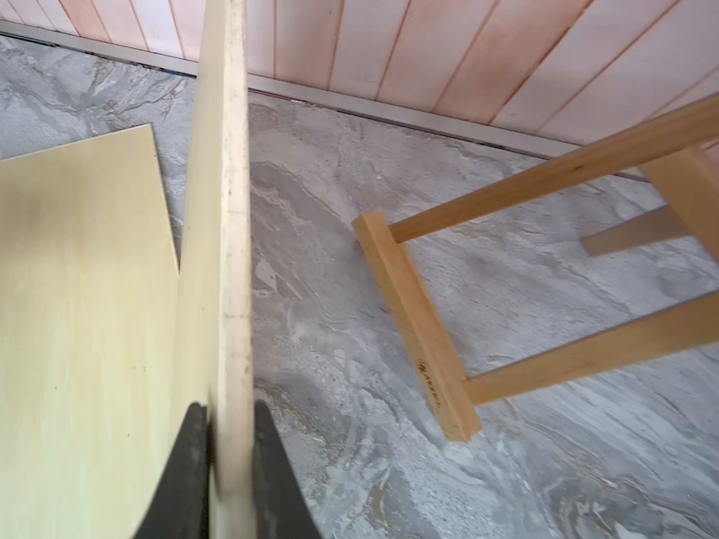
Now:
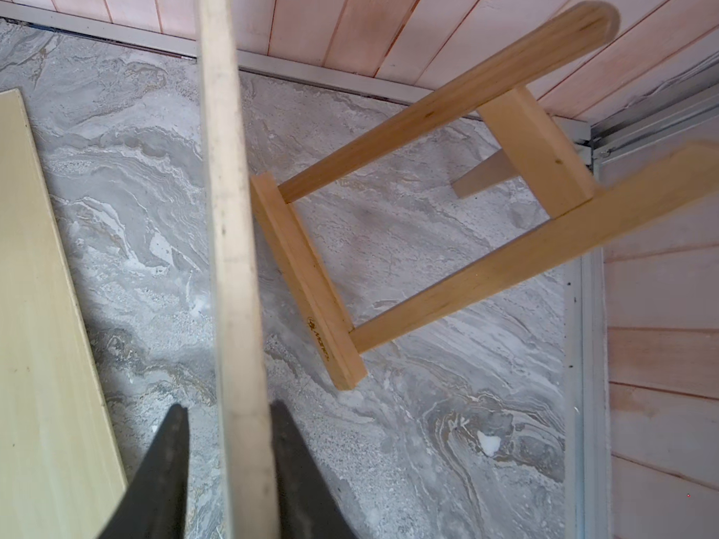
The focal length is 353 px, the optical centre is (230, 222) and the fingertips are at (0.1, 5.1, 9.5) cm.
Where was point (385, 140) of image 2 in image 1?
[520, 190]
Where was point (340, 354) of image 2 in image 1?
[453, 402]
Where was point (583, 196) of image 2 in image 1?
out of view
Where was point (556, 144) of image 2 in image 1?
out of view
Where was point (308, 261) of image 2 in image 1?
[419, 302]
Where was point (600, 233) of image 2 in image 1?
out of view
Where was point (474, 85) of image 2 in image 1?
[638, 142]
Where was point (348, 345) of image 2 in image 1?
[462, 395]
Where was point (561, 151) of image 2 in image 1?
out of view
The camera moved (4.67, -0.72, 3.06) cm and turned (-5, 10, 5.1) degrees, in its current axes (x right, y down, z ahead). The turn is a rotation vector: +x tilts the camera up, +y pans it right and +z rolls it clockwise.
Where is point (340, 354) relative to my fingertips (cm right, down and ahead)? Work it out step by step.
Match in image 1: (453, 402)
Lens distortion: small
Without the rotation = (453, 402) rotated by (5, -10, -5.1) degrees = (380, 336)
Parallax in x = 380 - 340 = 40 px
Pixels from centre = 380 - 230 = 150 px
Depth = (focal length * move right - pixels from centre * move ahead) / parallax = (353 * 4.67 - 150 * 3.06) / 40 = (1648.51 - 459) / 40 = 1189.51 / 40 = 29.7 cm
Right of the camera: about 9.3 cm
Down from the camera: about 10.4 cm
From the fingertips = (right, down, depth) - fingertips = (9.3, 10.4, 29.7) - (0.1, 5.1, 9.5) = (9.2, 5.3, 20.2) cm
Between the fingers? no
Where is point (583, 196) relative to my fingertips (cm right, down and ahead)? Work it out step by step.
Match in image 1: out of view, so can't triangulate
Depth by eye: about 16.3 cm
Right of the camera = (x - centre x) * depth / focal length = (583 - 230) * 16.3 / 353 = 16.3 cm
Down from the camera = (y - centre y) * depth / focal length = (196 - 222) * 16.3 / 353 = -1.2 cm
From the fingertips = (right, down, depth) - fingertips = (16.3, -1.2, 16.3) - (0.1, 5.1, 9.5) = (16.2, -6.3, 6.8) cm
Between the fingers? no
